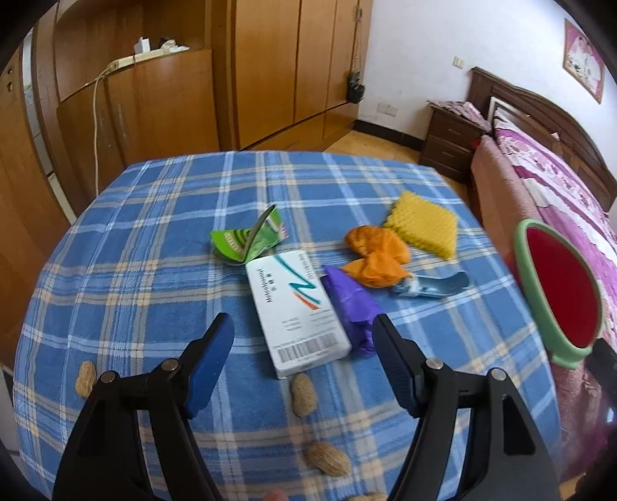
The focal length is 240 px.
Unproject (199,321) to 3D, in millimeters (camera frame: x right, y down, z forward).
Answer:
(-79, 50, 161)

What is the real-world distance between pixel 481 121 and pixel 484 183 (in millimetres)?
653

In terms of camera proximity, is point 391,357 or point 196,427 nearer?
point 391,357

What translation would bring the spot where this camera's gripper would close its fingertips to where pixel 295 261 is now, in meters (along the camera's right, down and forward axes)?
(-0.007, -0.030, 0.050)

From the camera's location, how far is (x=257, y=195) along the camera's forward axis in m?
0.265

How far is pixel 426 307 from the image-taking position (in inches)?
7.15

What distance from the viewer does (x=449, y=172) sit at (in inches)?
60.07

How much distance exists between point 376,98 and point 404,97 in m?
0.250

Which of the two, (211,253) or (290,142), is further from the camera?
(290,142)

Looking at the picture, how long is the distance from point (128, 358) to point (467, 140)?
198.3 centimetres

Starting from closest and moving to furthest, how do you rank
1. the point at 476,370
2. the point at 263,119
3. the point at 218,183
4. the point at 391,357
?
the point at 391,357
the point at 476,370
the point at 218,183
the point at 263,119

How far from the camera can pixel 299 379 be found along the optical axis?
0.441 feet

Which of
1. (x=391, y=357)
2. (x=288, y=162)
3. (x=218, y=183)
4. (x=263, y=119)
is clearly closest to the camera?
(x=391, y=357)

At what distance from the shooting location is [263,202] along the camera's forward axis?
258 mm

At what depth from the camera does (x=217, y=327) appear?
0.097m

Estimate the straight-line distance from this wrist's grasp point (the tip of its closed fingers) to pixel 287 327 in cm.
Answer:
2.1

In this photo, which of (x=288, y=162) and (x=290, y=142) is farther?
(x=290, y=142)

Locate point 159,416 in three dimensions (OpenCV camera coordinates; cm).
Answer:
(-4.2, 4.6, 4.6)

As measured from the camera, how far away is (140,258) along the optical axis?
0.193 meters

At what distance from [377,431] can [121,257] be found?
272mm

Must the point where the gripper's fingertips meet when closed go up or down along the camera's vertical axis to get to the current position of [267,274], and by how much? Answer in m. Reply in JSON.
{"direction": "up", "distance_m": 0.020}

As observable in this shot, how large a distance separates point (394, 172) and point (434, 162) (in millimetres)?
1591

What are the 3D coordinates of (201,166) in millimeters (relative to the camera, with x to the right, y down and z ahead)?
(-154, -132, 312)

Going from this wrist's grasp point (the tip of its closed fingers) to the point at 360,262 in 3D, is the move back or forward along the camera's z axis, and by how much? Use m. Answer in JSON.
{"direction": "forward", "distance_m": 0.054}

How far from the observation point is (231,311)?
6.66 inches

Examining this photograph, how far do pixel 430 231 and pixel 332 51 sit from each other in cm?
136.1

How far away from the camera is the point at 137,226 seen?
0.732 ft
